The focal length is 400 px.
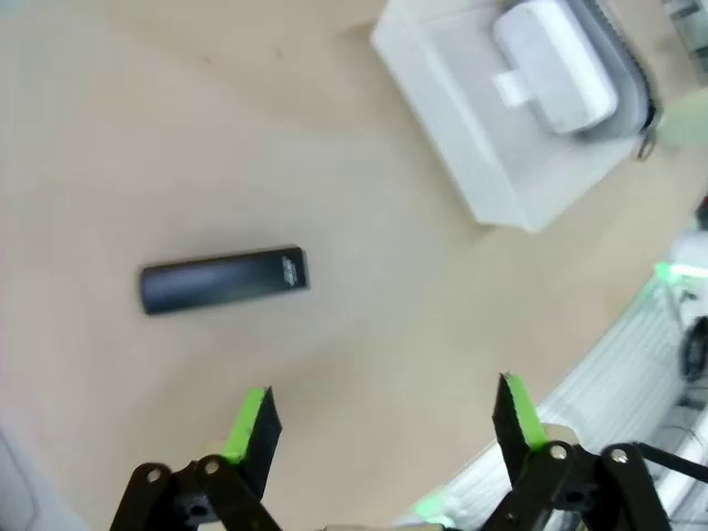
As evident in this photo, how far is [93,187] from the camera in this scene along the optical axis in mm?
255

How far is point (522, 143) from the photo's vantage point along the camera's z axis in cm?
36.7

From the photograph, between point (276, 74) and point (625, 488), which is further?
point (276, 74)

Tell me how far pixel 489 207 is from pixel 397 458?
0.233 metres

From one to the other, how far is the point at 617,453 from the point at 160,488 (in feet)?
0.393

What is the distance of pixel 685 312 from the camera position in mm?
624

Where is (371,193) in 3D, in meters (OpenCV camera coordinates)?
(0.014, -0.064, 0.321)

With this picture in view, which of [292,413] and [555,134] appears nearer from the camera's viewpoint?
[292,413]

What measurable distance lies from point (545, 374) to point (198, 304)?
0.344 meters

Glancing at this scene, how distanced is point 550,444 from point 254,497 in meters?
0.077

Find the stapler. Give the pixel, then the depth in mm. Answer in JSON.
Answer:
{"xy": [225, 279], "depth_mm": 241}

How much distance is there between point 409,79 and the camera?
305 mm

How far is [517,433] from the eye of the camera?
107 millimetres

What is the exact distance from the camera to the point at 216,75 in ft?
0.919

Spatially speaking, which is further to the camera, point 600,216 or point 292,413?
point 600,216

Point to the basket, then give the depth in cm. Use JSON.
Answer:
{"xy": [465, 166], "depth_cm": 31.2}

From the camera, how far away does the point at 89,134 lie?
251mm

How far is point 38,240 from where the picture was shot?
0.242 meters

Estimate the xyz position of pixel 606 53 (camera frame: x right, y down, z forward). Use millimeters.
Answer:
(253, -219, 304)
